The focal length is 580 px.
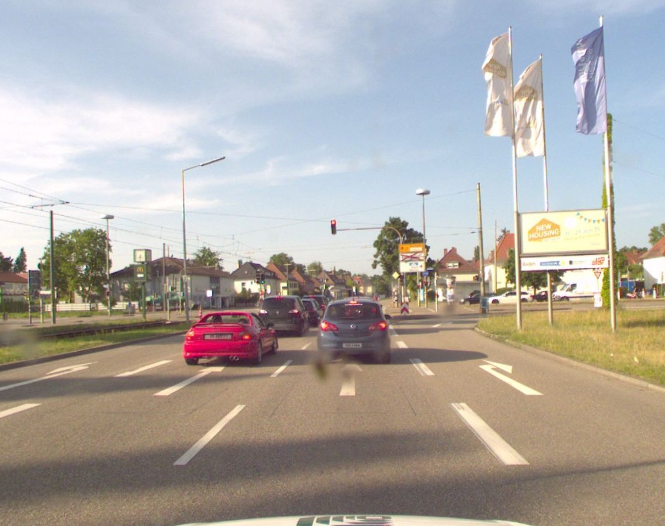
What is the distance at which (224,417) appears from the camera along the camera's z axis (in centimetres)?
722

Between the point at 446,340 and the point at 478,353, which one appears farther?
the point at 446,340

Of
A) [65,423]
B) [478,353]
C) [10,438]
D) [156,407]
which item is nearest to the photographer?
[10,438]

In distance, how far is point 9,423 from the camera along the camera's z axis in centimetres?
702

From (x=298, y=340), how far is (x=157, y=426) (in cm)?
1376

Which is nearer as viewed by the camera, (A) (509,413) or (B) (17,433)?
(B) (17,433)

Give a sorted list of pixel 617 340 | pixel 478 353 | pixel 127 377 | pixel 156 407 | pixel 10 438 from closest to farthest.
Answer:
pixel 10 438, pixel 156 407, pixel 127 377, pixel 478 353, pixel 617 340

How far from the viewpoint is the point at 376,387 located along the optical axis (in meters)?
9.52

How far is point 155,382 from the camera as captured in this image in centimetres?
1045

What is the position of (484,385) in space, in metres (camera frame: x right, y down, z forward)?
(2.58, 2.06, 9.70)

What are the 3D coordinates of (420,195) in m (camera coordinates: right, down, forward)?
(9.38, -7.02, 61.65)

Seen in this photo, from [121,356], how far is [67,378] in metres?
4.40

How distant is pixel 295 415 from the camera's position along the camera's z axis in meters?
7.37

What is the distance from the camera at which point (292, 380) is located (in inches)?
416

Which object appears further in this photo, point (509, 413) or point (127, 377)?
point (127, 377)

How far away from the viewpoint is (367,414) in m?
7.30

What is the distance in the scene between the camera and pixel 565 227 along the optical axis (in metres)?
20.9

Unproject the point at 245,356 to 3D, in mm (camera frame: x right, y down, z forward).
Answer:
(-1909, 2020, 12567)

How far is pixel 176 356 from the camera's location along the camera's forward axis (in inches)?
592

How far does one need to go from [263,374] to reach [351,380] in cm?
209

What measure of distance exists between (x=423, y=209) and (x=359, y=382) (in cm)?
5190

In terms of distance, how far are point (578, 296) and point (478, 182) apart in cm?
2326

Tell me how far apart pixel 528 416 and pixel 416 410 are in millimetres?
1417
